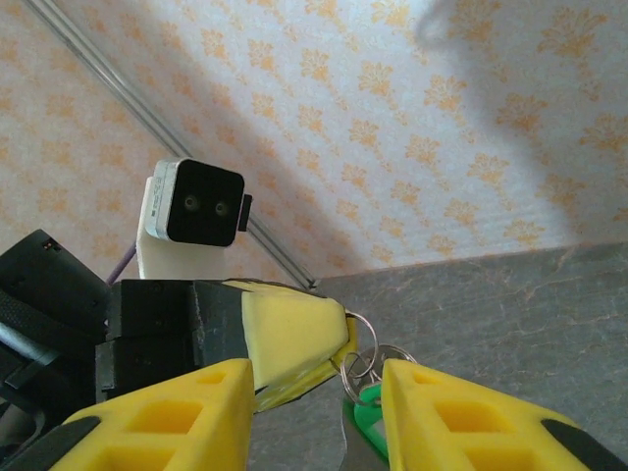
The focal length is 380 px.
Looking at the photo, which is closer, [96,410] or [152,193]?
[96,410]

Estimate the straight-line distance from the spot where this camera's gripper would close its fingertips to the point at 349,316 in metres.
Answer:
0.051

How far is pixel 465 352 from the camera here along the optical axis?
0.531 metres

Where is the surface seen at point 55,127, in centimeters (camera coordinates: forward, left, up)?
(72.2, 49.9, 20.0)

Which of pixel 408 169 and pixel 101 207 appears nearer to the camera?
pixel 408 169

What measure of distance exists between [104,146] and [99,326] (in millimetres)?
672

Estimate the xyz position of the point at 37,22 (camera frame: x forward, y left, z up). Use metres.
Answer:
(0.729, 0.536, 0.402)

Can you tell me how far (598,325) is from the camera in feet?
1.447

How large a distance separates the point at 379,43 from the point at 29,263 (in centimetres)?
44.5

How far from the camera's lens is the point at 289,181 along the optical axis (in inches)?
30.51

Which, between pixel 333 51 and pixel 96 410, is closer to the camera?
pixel 96 410

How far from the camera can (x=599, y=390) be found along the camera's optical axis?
39.3cm

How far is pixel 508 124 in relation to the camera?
474 mm

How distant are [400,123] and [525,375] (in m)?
0.365

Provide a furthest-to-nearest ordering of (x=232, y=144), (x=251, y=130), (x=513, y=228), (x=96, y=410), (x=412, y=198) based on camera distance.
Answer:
(x=232, y=144) > (x=251, y=130) > (x=412, y=198) > (x=513, y=228) > (x=96, y=410)

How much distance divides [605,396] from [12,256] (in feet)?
1.685

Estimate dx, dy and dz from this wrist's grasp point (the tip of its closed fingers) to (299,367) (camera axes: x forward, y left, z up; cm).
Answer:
(4.3, 0.7, -1.3)

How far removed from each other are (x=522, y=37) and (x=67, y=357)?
1.603 ft

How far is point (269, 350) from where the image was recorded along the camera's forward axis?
0.447 feet

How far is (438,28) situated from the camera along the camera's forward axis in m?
0.438

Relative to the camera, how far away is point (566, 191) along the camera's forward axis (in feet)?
1.636

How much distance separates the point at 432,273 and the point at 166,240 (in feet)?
1.938

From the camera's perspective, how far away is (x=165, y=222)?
0.179 metres

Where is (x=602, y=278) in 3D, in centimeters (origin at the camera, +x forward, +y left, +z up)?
(48.0, -36.0, -5.8)

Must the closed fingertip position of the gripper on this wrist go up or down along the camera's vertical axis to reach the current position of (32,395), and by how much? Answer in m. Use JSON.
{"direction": "down", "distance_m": 0.052}

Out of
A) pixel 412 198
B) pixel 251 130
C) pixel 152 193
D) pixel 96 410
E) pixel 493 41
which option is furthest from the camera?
pixel 251 130

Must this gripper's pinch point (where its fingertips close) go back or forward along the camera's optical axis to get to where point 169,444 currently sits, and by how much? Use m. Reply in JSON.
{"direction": "back", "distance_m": 0.036}
